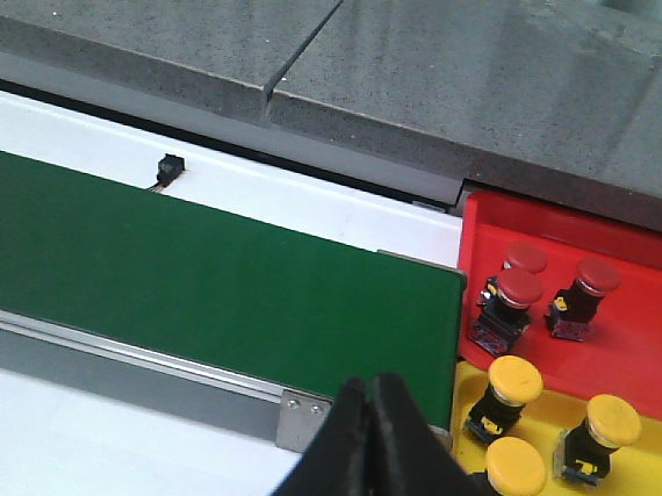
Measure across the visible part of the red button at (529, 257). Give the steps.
Real size ~ 3.6 cm
Edges: (505, 250), (546, 262)
Size in pixels = sqrt((546 - 505)**2 + (262 - 250)**2) = 43 px
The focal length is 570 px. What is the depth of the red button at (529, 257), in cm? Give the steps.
Distance from the camera = focal length * real size / size in pixels = 570 * 3.6 / 43 = 47.7 cm
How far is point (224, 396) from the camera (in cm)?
43.2
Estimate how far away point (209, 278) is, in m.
0.420
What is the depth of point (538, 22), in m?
0.901
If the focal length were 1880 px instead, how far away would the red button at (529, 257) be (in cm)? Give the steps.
Distance from the camera = focal length * real size / size in pixels = 1880 * 3.6 / 43 = 157.4 cm
